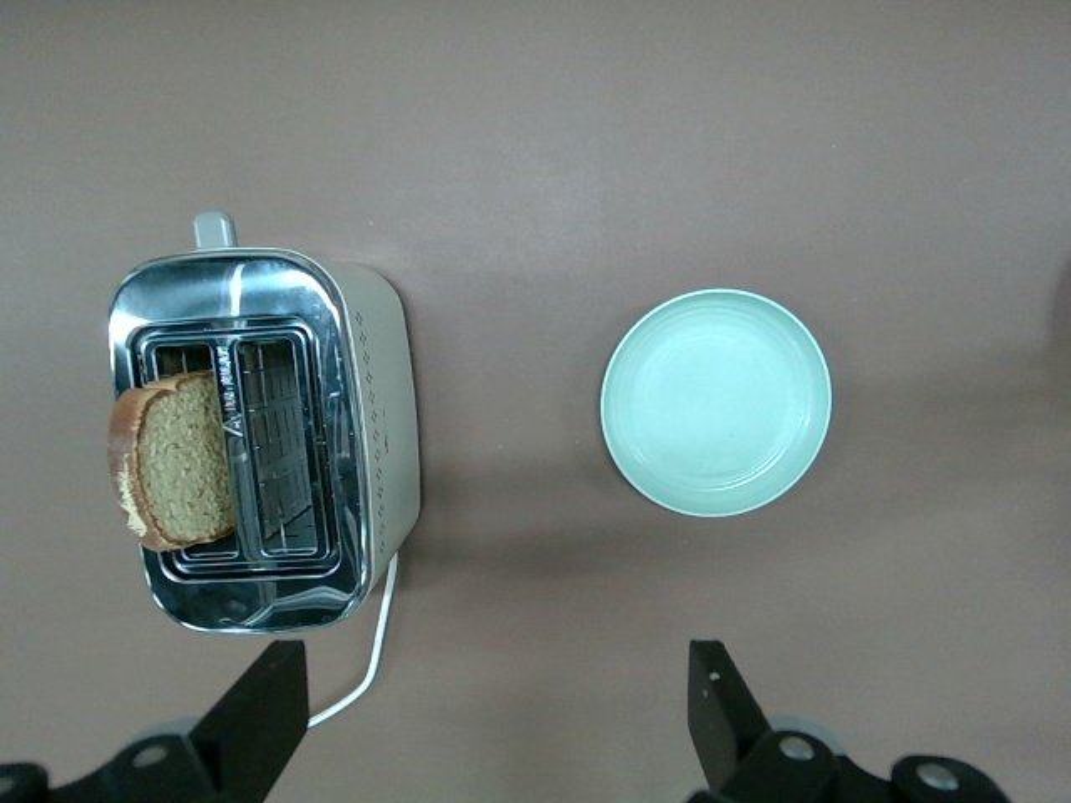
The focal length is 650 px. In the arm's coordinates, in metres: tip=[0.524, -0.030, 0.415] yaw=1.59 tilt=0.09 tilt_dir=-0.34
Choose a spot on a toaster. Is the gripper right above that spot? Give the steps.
Toaster: at (298, 335)
Spot straight below the gripper: (544, 396)
Gap right in the image ≈ -0.145 m
Gap up in the image ≈ 0.069 m
Image right, in the arm's axes = (cos(yaw), sin(yaw)) = (cos(1.59), sin(1.59)) = (-0.019, 1.000)
Image up, in the arm's axes = (-sin(yaw), cos(yaw)) = (-1.000, -0.019)
Move = gap right × image right + gap up × image up = -0.145 × (-0.019, 1.000) + 0.069 × (-1.000, -0.019) = (-0.066, -0.146) m
Goal = tip + move = (0.524, -0.030) + (-0.066, -0.146) = (0.458, -0.176) m
Distance to move = √((-0.066)² + (-0.146)²) = 0.160 m
Lined up (within 0.02 m)? 0.160 ≥ 0.02, so no
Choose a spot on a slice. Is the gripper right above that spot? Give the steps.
Slice: at (164, 430)
Spot straight below the gripper: (544, 396)
Gap right in the image ≈ -0.219 m
Gap up in the image ≈ 0.016 m, ignoring height (the point only appears below the landing spot because of the viewpoint)
Image right, in the arm's axes = (cos(yaw), sin(yaw)) = (cos(1.59), sin(1.59)) = (-0.019, 1.000)
Image up, in the arm's axes = (-sin(yaw), cos(yaw)) = (-1.000, -0.019)
Move = gap right × image right + gap up × image up = -0.219 × (-0.019, 1.000) + 0.016 × (-1.000, -0.019) = (-0.012, -0.219) m
Goal = tip + move = (0.524, -0.030) + (-0.012, -0.219) = (0.512, -0.249) m
Distance to move = √((-0.012)² + (-0.219)²) = 0.219 m
Lined up (within 0.02 m)? 0.219 ≥ 0.02, so no
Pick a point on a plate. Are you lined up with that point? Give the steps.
Plate: at (715, 385)
Spot straight below the gripper: (544, 396)
Gap right in the image ≈ 0.151 m
Gap up in the image ≈ 0.007 m
Image right, in the arm's axes = (cos(yaw), sin(yaw)) = (cos(1.59), sin(1.59)) = (-0.019, 1.000)
Image up, in the arm's axes = (-sin(yaw), cos(yaw)) = (-1.000, -0.019)
Move = gap right × image right + gap up × image up = 0.151 × (-0.019, 1.000) + 0.007 × (-1.000, -0.019) = (-0.010, 0.151) m
Goal = tip + move = (0.524, -0.030) + (-0.010, 0.151) = (0.514, 0.121) m
Distance to move = √((-0.010)² + 0.151²) = 0.151 m
Lined up (within 0.02 m)? 0.151 ≥ 0.02, so no
